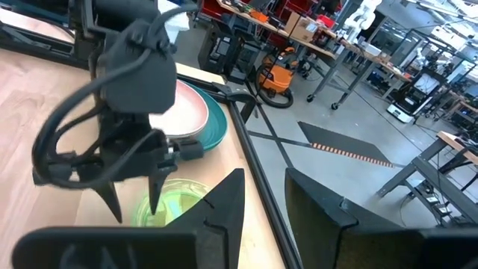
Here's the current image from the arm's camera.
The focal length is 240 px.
1. Is the teal plate at <213, 133> left or right of the gripper, and by how much?
left by 6.8 centimeters
2. How far must the end effector move forward until its tips are level with the teal plate at <213, 133>?
38.9 centimeters
